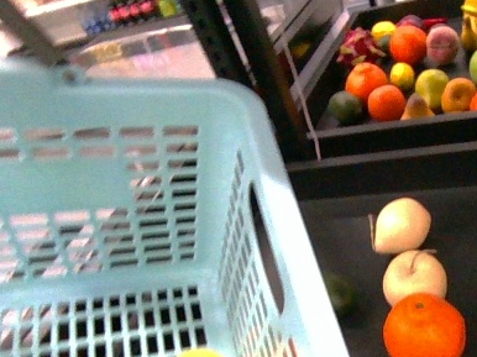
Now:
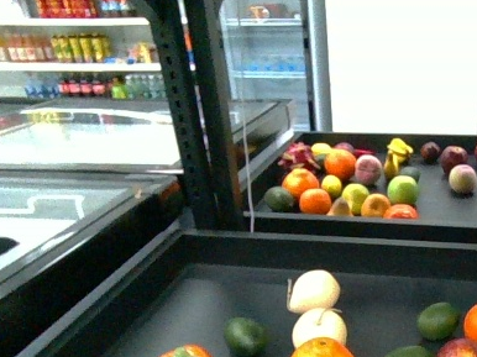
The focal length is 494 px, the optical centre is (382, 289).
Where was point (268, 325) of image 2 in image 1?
[354, 270]
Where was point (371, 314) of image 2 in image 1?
[471, 242]
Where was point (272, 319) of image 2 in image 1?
[358, 261]
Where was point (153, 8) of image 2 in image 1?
out of view
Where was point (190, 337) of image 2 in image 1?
hidden
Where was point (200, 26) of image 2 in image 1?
out of view
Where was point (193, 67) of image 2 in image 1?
out of view
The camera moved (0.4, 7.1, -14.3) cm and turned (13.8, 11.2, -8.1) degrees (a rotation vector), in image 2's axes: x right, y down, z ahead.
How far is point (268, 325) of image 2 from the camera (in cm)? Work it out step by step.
In image 1: (354, 270)
Lens distortion: small
With the camera's turn undone = (354, 270) rotated by (-13.8, -11.2, 8.1) degrees = (248, 381)
Shift in y = 381 - 325 = 56 px
Pixels from centre = 381 - 289 = 92 px
Depth = (focal length · move down - pixels from centre · move ahead) / shift = (494 · 7.1 - 92 · (-14.3)) / 56 = (3507.4 - (-1315.6)) / 56 = 4823 / 56 = 86.1 cm
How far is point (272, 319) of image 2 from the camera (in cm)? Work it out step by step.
In image 1: (358, 261)
Lens distortion: small
With the camera's turn undone = (358, 261) rotated by (-13.8, -11.2, 8.1) degrees = (253, 372)
Shift in y = 372 - 319 = 53 px
Pixels from centre = 372 - 289 = 83 px
Depth = (focal length · move down - pixels from centre · move ahead) / shift = (494 · 7.1 - 83 · (-14.3)) / 53 = (3507.4 - (-1186.9)) / 53 = 4694.3 / 53 = 88.6 cm
